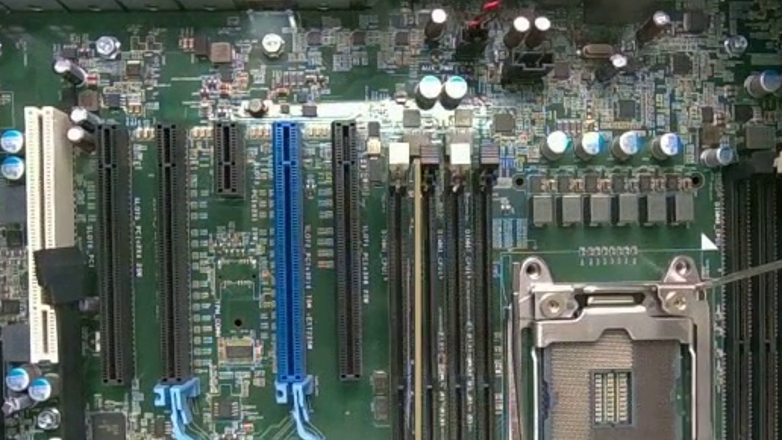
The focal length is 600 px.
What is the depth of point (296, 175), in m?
0.206
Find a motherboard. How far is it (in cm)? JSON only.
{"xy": [370, 234], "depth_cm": 21.5}
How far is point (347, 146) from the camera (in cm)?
20.8
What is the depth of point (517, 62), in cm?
20.8
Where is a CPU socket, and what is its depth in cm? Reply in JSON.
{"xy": [609, 378], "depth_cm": 21.7}
